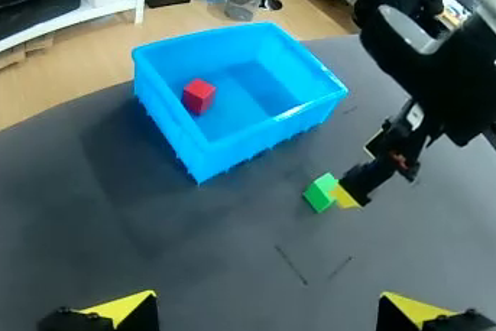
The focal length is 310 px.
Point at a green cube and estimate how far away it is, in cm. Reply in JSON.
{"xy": [318, 194], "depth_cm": 33.7}
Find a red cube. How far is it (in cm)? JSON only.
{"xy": [197, 93], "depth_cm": 34.1}
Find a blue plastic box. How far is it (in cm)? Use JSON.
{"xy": [276, 91], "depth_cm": 43.5}
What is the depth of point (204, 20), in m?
1.711
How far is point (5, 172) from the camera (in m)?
0.245
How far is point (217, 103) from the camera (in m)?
0.382
